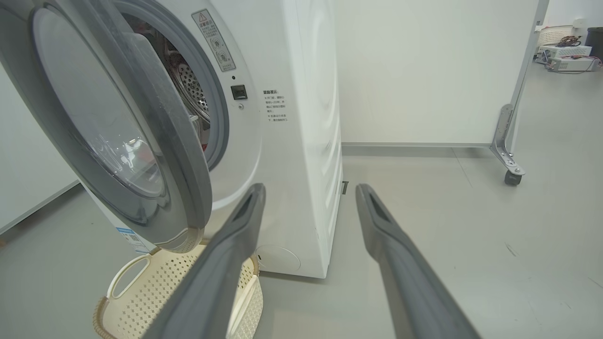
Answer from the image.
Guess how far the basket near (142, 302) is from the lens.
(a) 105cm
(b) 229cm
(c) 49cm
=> c
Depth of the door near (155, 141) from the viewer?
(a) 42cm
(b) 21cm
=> b
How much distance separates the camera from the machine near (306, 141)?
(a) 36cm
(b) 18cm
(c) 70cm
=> a
